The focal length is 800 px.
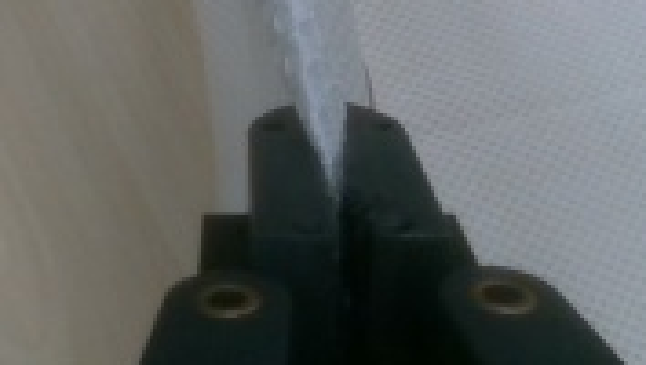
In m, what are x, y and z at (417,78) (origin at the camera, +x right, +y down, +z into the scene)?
(0.031, -0.035, 0.268)

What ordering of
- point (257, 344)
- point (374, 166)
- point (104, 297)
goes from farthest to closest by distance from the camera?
point (104, 297) → point (374, 166) → point (257, 344)

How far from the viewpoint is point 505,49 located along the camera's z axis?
10.90 inches

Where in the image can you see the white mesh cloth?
(607, 41)

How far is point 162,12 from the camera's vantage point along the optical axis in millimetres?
265

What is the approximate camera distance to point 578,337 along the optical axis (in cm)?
6.8

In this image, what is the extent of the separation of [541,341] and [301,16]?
5.2 centimetres

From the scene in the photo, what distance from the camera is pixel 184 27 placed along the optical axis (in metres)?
0.26

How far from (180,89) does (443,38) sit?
92mm

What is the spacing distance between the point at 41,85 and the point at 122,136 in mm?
32

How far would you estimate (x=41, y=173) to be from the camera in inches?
9.55

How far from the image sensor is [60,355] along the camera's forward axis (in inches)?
8.93

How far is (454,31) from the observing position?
0.28m

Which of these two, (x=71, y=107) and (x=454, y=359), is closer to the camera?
(x=454, y=359)

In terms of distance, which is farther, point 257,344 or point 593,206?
point 593,206

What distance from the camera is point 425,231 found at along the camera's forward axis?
0.08 m

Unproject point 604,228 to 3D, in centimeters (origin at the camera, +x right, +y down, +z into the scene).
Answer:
(8.7, 1.4, 25.8)

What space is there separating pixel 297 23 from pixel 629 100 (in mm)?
206
